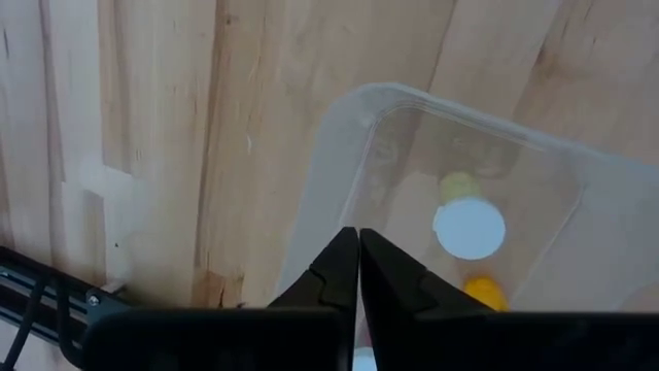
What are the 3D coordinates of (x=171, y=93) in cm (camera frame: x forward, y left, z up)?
(23.4, 11.3, 6.7)

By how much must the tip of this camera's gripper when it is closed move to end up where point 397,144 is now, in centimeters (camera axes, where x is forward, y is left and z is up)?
(9.3, -3.0, 4.6)

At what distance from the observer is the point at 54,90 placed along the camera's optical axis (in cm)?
26.1

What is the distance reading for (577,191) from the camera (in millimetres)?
184

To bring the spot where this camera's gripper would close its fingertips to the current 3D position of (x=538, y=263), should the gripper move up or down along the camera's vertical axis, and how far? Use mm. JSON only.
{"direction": "down", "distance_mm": 26}

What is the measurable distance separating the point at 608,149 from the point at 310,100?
0.547ft

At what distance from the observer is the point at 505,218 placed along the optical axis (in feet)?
0.652

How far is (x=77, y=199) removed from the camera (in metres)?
0.290

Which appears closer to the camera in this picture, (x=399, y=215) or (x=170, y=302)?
(x=399, y=215)

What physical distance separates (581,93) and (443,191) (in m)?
0.085

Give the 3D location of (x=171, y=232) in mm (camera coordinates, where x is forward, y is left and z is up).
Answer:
(272, 131, -36)

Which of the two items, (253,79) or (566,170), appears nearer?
(566,170)

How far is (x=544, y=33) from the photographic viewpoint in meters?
0.167

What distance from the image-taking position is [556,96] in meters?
0.173

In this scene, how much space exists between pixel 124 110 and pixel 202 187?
0.083 m

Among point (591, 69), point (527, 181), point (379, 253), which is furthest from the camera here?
point (527, 181)

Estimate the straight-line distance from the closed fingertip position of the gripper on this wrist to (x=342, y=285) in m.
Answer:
0.043

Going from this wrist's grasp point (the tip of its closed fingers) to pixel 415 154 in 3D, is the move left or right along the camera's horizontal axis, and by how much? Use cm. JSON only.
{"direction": "right", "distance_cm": 4.0}

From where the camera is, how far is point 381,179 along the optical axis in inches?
8.33

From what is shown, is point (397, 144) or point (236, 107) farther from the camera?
point (236, 107)

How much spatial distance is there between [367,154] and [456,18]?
88 mm

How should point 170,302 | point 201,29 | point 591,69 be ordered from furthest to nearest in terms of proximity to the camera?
point 170,302
point 201,29
point 591,69

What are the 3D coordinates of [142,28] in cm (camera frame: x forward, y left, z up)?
(22.5, 12.9, 10.9)

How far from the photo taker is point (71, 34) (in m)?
0.242

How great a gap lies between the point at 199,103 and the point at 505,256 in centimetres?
22.5

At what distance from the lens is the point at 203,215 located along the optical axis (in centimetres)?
25.8

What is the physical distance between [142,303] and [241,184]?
169mm
